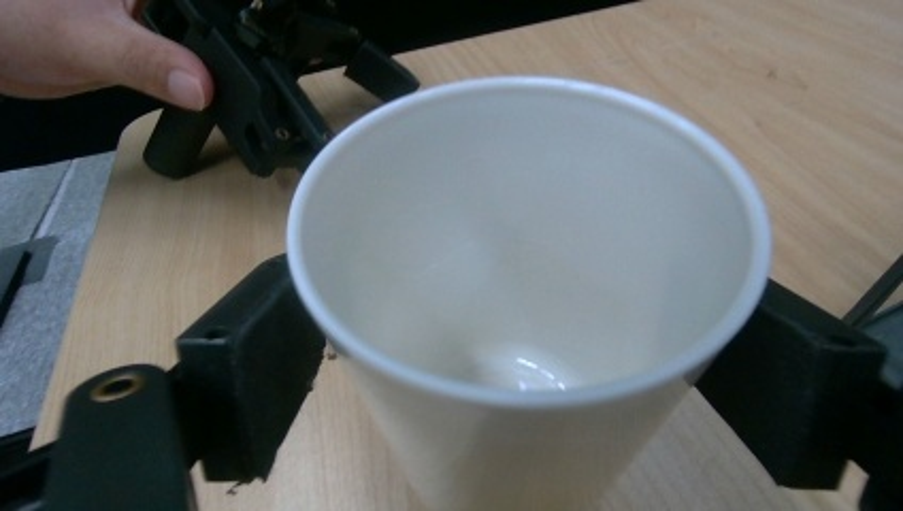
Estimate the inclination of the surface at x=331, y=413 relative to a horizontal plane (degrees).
0

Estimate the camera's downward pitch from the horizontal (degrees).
47

